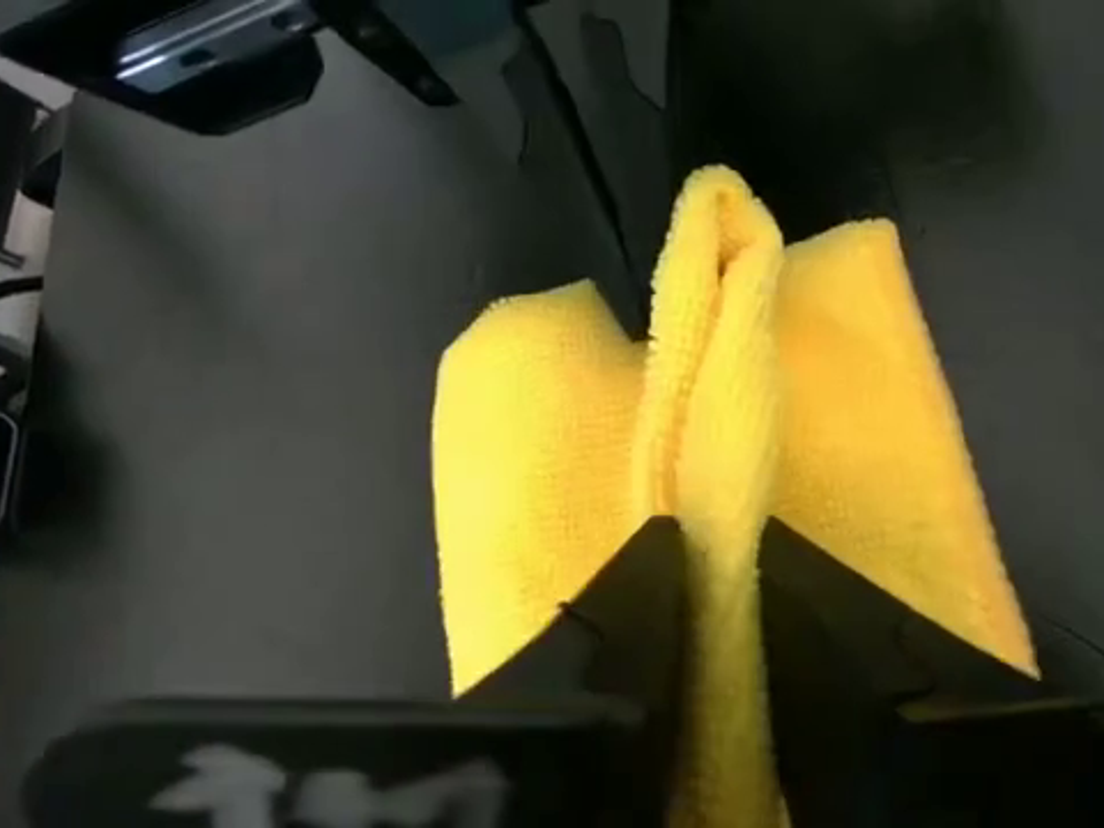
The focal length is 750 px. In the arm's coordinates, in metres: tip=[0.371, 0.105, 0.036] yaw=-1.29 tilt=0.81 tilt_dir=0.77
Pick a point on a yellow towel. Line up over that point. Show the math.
Yellow towel: pixel (778, 415)
Where the gripper would land: (783, 574)
Gap right in the picture ≈ 0.014 m
Gap up in the picture ≈ 0.016 m
Picture right, in the arm's axes = (cos(yaw), sin(yaw)) = (cos(-1.29), sin(-1.29)) = (0.277, -0.961)
Picture up, in the arm's axes = (-sin(yaw), cos(yaw)) = (0.961, 0.277)
Move = gap right × picture right + gap up × picture up = 0.014 × (0.277, -0.961) + 0.016 × (0.961, 0.277) = (0.019, -0.009) m
New position = tip + move = (0.371, 0.105) + (0.019, -0.009) = (0.390, 0.096) m
Length of the move = √(0.019² + (-0.009)²) = 0.021 m
Lined up to begin with (within 0.02 m)? 0.021 ≥ 0.02, so no
